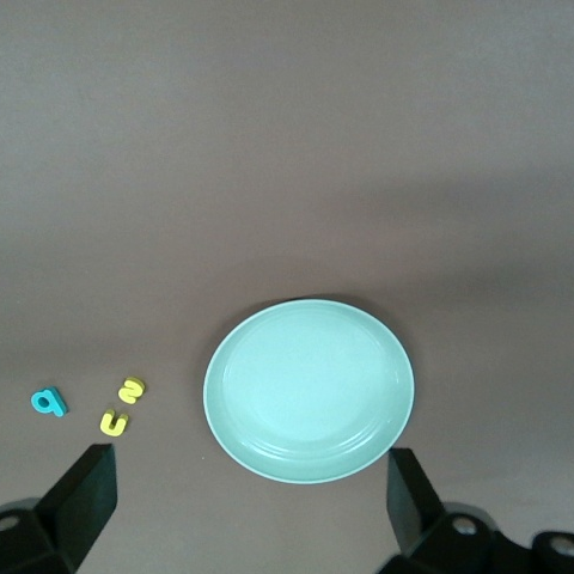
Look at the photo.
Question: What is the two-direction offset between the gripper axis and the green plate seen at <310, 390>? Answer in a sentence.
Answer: Move the gripper 0.04 m right and 0.07 m down.

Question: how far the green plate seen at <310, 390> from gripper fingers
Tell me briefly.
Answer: Roughly 0.30 m.

